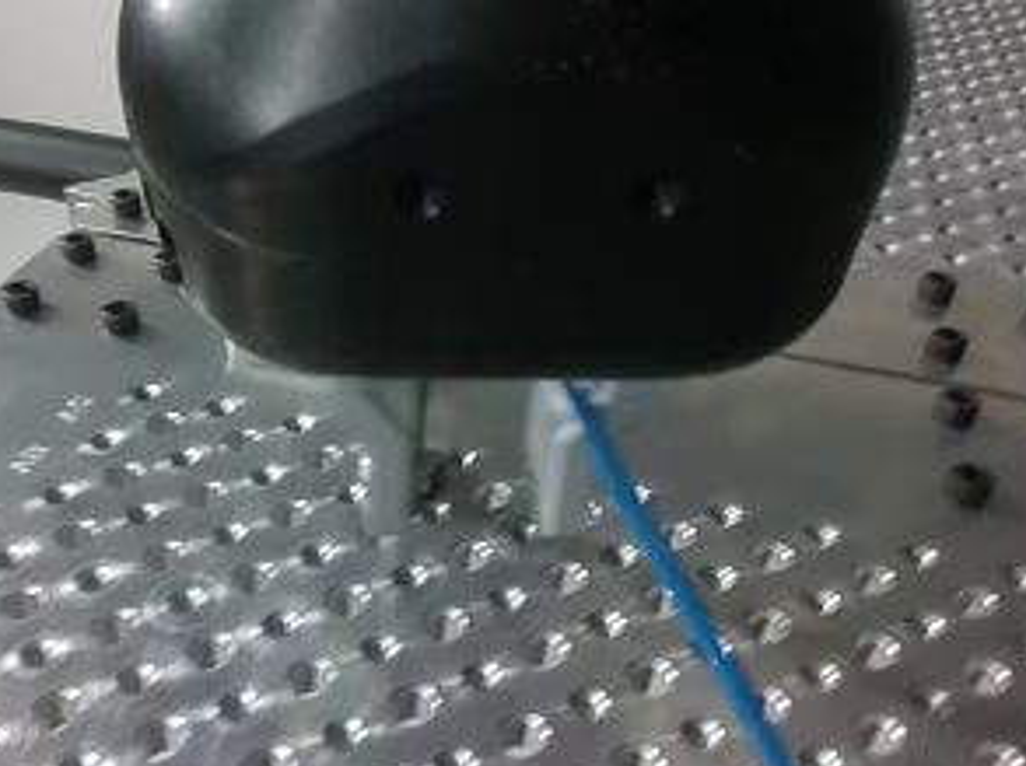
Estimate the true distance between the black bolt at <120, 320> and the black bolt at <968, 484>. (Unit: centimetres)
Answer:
They're about 21 cm apart.
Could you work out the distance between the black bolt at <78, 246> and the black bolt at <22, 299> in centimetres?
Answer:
Roughly 3 cm.
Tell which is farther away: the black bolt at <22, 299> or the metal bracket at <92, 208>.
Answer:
I'd go with the metal bracket.
